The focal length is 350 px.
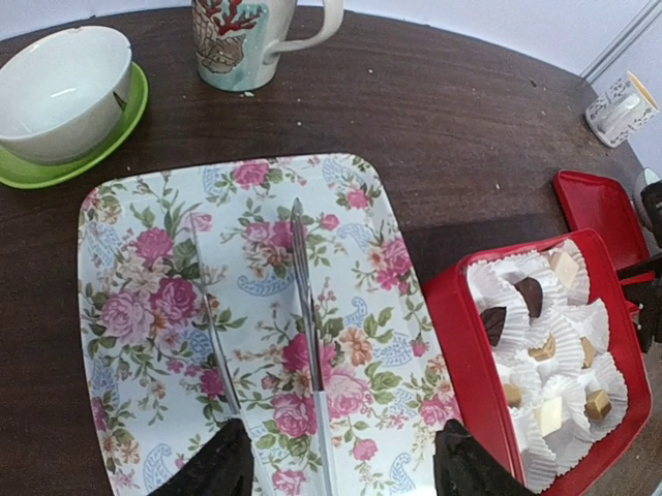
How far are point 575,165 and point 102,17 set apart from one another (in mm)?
636

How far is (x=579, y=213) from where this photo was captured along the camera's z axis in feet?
1.143

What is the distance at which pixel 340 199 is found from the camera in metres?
0.254

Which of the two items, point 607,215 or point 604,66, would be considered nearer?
point 607,215

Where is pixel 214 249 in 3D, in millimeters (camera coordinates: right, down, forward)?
(-79, -4, 213)

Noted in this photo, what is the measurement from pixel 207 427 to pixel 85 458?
82 mm

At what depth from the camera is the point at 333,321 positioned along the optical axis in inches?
8.50

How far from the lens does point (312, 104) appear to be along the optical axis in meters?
0.291

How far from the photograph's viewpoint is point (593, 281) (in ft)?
0.874

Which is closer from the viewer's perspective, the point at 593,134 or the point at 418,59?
the point at 418,59

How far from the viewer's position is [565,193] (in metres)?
0.334

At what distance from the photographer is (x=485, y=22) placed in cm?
46.0

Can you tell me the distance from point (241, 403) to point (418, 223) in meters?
0.184

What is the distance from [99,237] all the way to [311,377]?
0.163 metres

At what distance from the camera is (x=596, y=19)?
44.9cm

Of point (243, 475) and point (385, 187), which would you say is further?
point (385, 187)

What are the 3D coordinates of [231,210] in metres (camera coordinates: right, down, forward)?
(-0.073, -0.031, 0.227)
